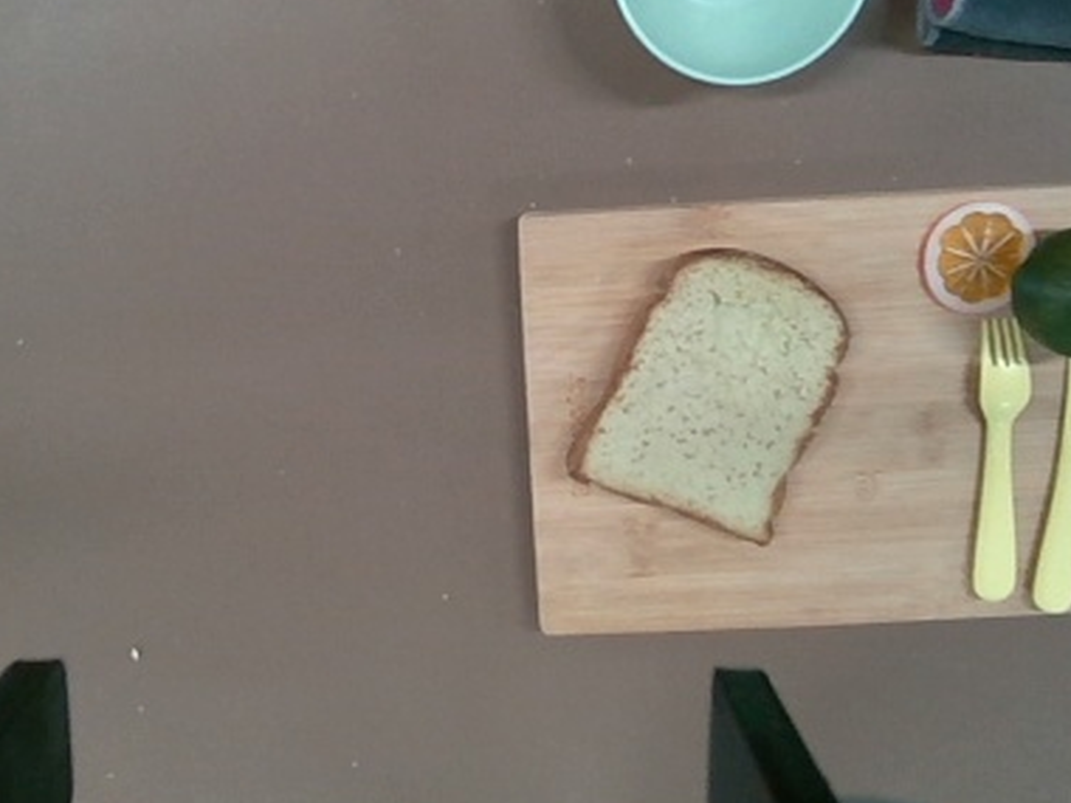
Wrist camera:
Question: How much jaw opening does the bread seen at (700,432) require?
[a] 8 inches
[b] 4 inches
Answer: b

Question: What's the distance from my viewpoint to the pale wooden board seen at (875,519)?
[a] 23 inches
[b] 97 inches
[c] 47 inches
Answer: a

